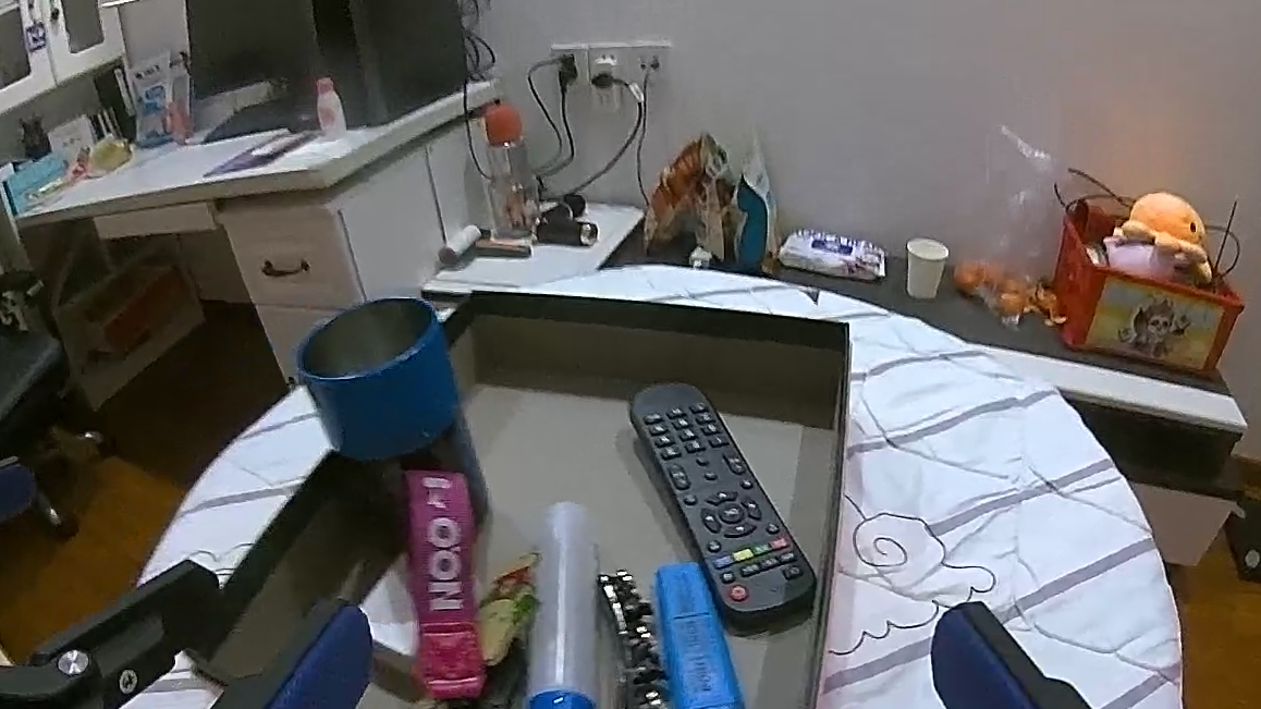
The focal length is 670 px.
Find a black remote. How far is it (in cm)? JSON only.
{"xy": [759, 577], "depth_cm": 26.3}
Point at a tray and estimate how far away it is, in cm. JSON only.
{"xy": [548, 371], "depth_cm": 40.2}
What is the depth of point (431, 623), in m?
0.225
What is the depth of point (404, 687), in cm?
24.1
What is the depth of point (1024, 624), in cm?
25.0
